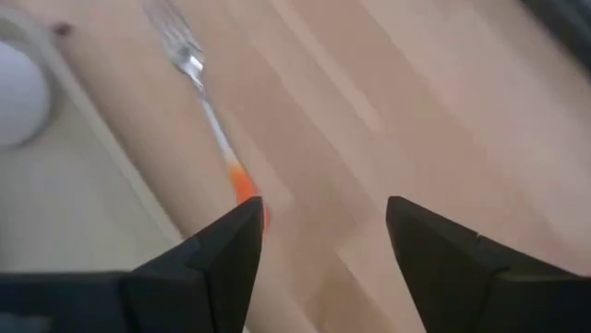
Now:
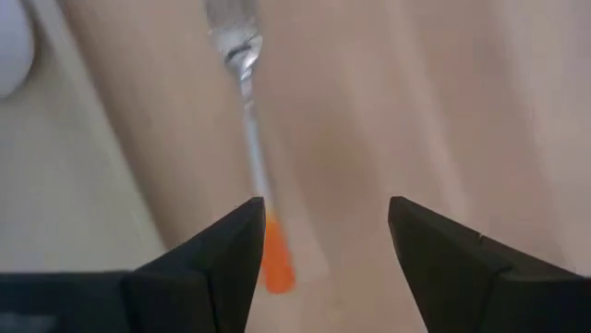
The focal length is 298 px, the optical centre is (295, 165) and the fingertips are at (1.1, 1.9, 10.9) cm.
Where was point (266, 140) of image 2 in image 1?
[220, 112]
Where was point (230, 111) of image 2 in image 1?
[190, 100]
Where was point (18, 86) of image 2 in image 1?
[37, 130]
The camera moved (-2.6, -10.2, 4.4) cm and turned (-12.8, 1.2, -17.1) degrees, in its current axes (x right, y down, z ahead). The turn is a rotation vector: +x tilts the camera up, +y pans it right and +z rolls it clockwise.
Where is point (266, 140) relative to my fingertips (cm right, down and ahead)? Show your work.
Same point in image 1: (220, 112)
Lens distortion: small
With the camera's turn undone = (220, 112) rotated by (12.8, -1.2, 17.1) degrees = (238, 17)
Disparity in y = 17 - 140 = -123 px
Pixels from centre = 17 - 165 = -148 px
Depth = (focal length * move down - pixels from centre * move ahead) / disparity = (298 * (-10.2) - (-148) * 4.4) / (-123) = (-3039.6 - (-651.2)) / (-123) = -2388.4 / (-123) = 19.4 cm
Right of the camera = (x - centre x) * depth / focal length = (266 - 295) * 19.4 / 298 = -1.9 cm
Down from the camera = (y - centre y) * depth / focal length = (140 - 165) * 19.4 / 298 = -1.6 cm
From the fingertips = (right, down, depth) - fingertips = (-1.9, -1.6, 19.4) - (1.1, 1.9, 10.9) = (-3.0, -3.5, 8.5) cm
Between the fingers? no
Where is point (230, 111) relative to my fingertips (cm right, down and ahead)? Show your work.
Same point in image 1: (190, 100)
Lens distortion: small
With the camera's turn undone = (190, 100) rotated by (12.8, -1.2, 17.1) degrees = (210, -7)
Disparity in y = -7 - 111 = -118 px
Pixels from centre = -7 - 165 = -172 px
Depth = (focal length * move down - pixels from centre * move ahead) / disparity = (298 * (-10.2) - (-172) * 4.4) / (-118) = (-3039.6 - (-756.8)) / (-118) = -2282.8 / (-118) = 19.3 cm
Right of the camera = (x - centre x) * depth / focal length = (230 - 295) * 19.3 / 298 = -4.2 cm
Down from the camera = (y - centre y) * depth / focal length = (111 - 165) * 19.3 / 298 = -3.5 cm
From the fingertips = (right, down, depth) - fingertips = (-4.2, -3.5, 19.3) - (1.1, 1.9, 10.9) = (-5.3, -5.4, 8.4) cm
Between the fingers? no
